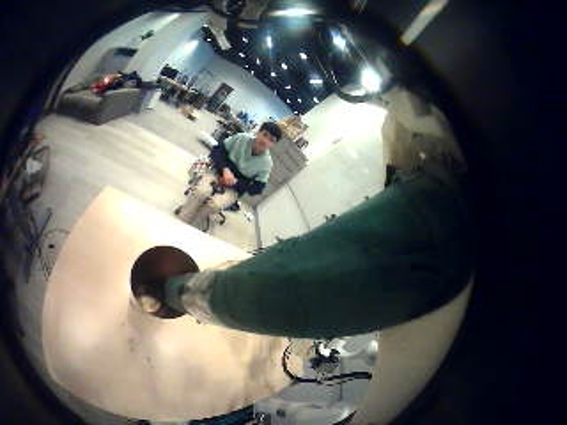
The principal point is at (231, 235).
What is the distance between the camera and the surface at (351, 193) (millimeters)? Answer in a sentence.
The range from the camera to the surface at (351, 193) is 1141 mm.

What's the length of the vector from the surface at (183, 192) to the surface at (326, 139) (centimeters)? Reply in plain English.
Straight-line distance, the surface at (183, 192) to the surface at (326, 139): 260 cm.

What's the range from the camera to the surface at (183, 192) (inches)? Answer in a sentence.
The surface at (183, 192) has a depth from the camera of 65 in.

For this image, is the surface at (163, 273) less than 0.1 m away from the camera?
No.

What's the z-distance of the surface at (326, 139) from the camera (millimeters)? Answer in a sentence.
Looking through the camera, the surface at (326, 139) is about 1697 mm away.

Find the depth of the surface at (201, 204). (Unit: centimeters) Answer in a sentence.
From the viewpoint of this photo, the surface at (201, 204) is 111 cm away.

